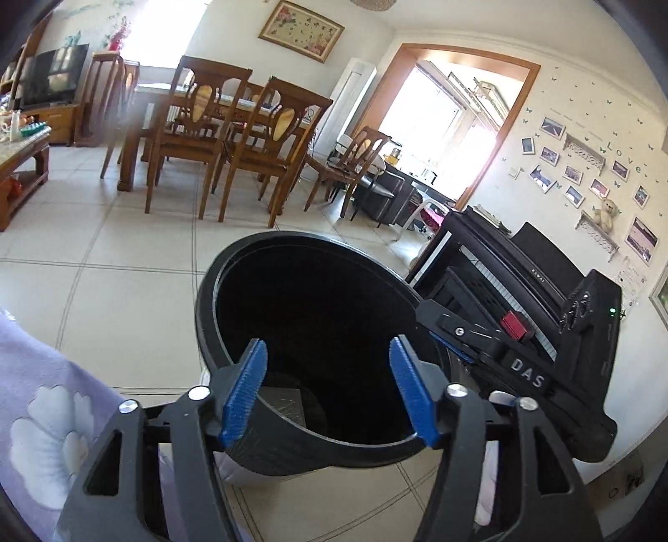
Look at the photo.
**Is the spot at pixel x=306, y=60 nearer the camera than the spot at pixel x=141, y=339, or is it the reverse? Reply in plain English.**
Comparing how far the spot at pixel x=306, y=60 and the spot at pixel x=141, y=339 are from the camera, the nearer is the spot at pixel x=141, y=339.

**Are the camera and the spot at pixel x=132, y=126 separated by more than 9ft?**
no

**Is the spot at pixel x=378, y=216 nearer to the point the photo was taken from than the spot at pixel x=255, y=210?**
no

**From this vantage point, how far off is the spot at pixel x=270, y=74? No need to be exact. Reply in plain English.**
The spot at pixel x=270, y=74 has a depth from the camera of 8ft.

**Q: distance between the spot at pixel x=342, y=464 and the spot at pixel x=378, y=216? No need to be exact. Reply in plain English.**
The actual distance between the spot at pixel x=342, y=464 and the spot at pixel x=378, y=216 is close to 10ft.

**Is the spot at pixel x=342, y=464 out past 1ft from the camera?**
no

